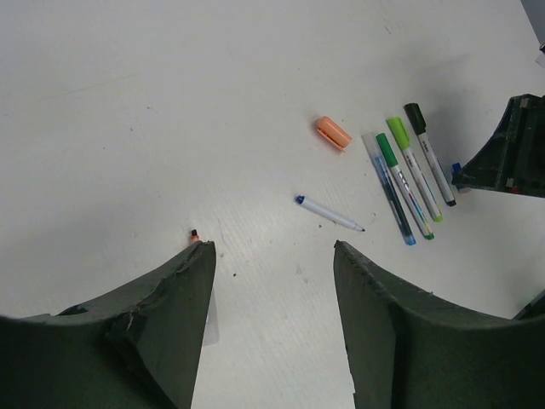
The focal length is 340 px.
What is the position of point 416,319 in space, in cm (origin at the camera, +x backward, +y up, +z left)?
(-6.4, -2.2, -2.8)

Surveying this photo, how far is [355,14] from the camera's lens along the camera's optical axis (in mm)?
416

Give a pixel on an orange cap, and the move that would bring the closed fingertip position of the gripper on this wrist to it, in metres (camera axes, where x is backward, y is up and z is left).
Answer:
(333, 132), offset (-0.210, 0.099, -0.065)

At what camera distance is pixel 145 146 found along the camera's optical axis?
31.0 cm

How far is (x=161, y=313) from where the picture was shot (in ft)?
0.273

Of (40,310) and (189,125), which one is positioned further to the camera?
(189,125)

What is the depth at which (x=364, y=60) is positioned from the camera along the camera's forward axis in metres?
0.412

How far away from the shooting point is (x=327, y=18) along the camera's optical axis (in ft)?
1.314

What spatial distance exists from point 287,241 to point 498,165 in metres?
0.247

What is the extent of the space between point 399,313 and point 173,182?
0.275m

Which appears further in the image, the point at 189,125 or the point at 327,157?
the point at 327,157

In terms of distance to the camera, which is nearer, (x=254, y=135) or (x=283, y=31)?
(x=254, y=135)

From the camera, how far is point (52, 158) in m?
0.283

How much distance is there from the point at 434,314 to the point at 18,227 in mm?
312

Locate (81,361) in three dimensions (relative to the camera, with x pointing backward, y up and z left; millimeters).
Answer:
(-54, -25, 31)

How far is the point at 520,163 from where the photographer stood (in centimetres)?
33.4

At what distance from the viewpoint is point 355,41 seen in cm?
41.0

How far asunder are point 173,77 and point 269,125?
0.107 metres
